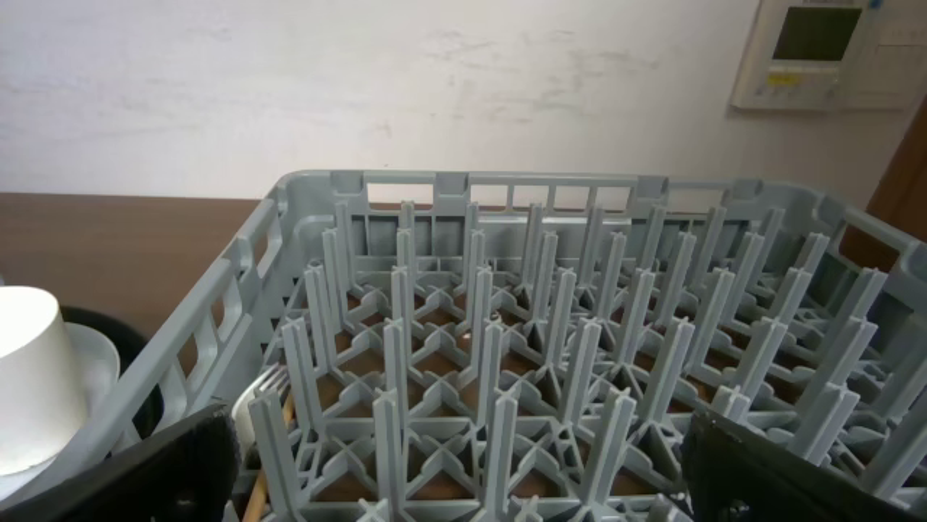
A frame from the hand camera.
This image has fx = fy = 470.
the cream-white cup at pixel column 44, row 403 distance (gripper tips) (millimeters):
275
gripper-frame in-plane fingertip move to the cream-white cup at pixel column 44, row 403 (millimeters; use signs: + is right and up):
[-224, -103]
